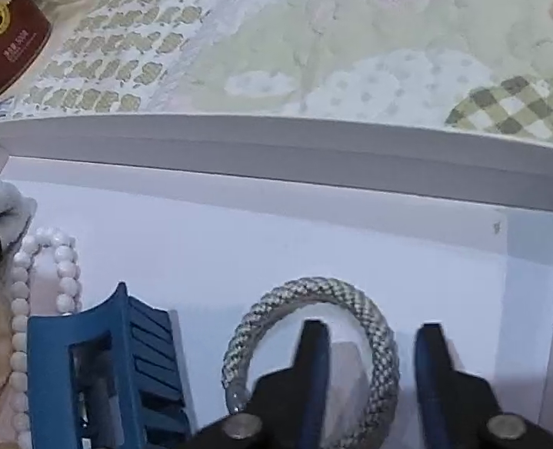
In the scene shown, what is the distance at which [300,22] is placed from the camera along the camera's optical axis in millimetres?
236

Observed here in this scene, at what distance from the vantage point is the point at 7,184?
9.00 inches

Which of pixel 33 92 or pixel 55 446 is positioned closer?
pixel 55 446

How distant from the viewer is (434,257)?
145 millimetres

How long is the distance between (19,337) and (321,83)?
0.184 meters

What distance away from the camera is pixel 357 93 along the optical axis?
19.5cm

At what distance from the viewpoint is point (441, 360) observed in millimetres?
99

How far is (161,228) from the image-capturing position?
196 mm

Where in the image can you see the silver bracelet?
(383,362)

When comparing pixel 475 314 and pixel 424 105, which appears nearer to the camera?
pixel 475 314

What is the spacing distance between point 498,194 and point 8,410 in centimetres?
22.5

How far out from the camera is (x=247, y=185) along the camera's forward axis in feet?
0.619

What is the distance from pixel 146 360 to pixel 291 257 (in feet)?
0.202

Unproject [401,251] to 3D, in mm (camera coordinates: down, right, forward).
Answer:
(9, 41, 150)

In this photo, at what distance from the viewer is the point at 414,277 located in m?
0.144

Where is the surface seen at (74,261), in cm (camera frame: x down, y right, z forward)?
(1.8, -9.7, 21.0)

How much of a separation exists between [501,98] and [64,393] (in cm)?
19.4

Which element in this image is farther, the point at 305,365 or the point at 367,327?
the point at 367,327
